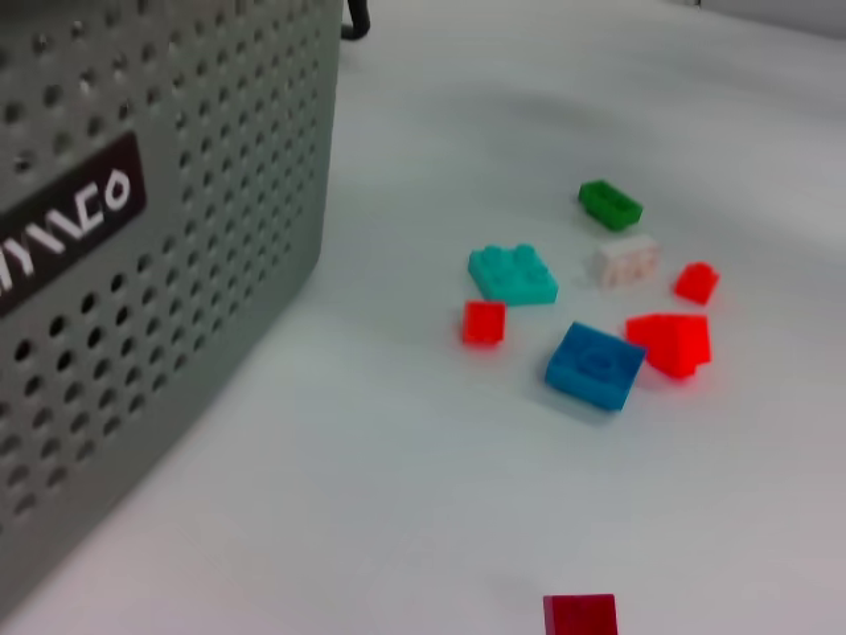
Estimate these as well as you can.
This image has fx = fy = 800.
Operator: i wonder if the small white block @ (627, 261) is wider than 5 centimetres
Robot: No
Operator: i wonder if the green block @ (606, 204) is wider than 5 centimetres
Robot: No
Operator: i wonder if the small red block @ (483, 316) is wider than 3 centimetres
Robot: No
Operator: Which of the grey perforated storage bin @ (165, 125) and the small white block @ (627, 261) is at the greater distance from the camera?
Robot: The small white block
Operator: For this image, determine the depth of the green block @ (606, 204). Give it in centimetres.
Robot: 41 centimetres
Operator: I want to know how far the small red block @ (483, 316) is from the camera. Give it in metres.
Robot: 0.32 metres
